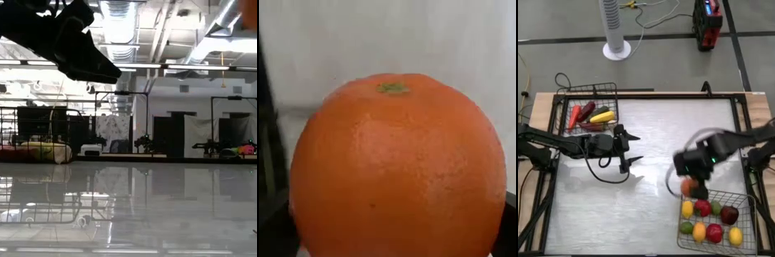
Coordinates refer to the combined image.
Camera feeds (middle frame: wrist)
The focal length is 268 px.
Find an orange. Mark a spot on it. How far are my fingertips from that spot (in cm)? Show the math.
Where the fingertips would meet: pixel (391, 195), depth ≈ 10.9 cm
Orange: pixel (397, 184), depth ≈ 6.7 cm
Forward = object depth - fingertip depth = 6.7 - 10.9 = -4.2 cm
Right of the fingertips ≈ -0.3 cm
Down from the fingertips ≈ -1.0 cm
Straight-line distance = √(forward² + right² + down²) = √((-4.2)² + (-0.3)² + (-1.0)²) = 4.3 cm
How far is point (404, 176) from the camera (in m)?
0.07
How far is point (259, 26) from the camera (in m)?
0.35
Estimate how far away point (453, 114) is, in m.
0.07
